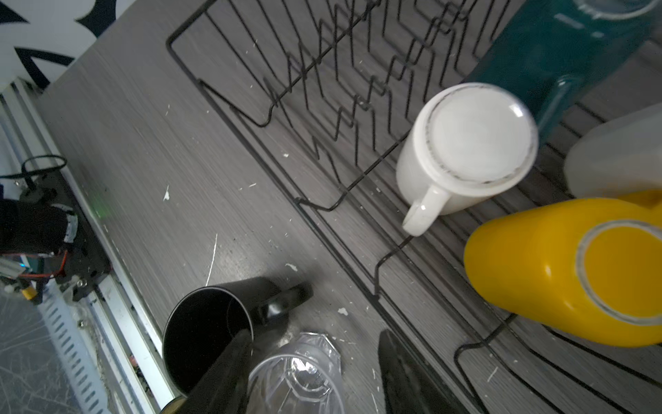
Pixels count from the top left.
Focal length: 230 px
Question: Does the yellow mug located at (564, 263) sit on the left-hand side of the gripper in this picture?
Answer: No

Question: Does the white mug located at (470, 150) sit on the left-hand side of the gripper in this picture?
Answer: No

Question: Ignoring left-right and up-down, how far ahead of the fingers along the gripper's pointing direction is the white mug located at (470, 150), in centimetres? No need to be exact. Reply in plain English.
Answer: The along-axis distance from the fingertips to the white mug located at (470, 150) works out to 10 centimetres.

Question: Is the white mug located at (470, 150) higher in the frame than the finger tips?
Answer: Yes.

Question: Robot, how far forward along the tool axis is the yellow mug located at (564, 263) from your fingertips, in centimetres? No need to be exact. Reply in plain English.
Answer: Only counting the approach direction, the yellow mug located at (564, 263) is forward of the fingertip plane by 4 centimetres.

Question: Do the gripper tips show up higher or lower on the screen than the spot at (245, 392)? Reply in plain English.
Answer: In the shot, the gripper tips appear higher than the spot at (245, 392).

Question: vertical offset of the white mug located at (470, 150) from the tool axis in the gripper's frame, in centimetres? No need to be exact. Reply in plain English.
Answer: For the arm to point straight at the white mug located at (470, 150), its up/down shift in the end effector's frame is 5 centimetres up.

